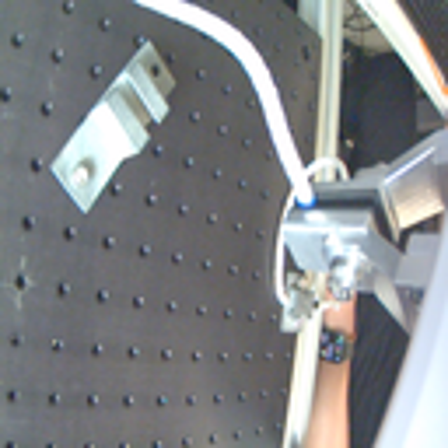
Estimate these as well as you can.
the metal bracket at pixel column 113, row 131 width estimate:
3.5 cm
longest side of the metal bracket at pixel column 113, row 131:
8.5 cm
the metal bracket at pixel column 113, row 131 depth estimate:
20.1 cm
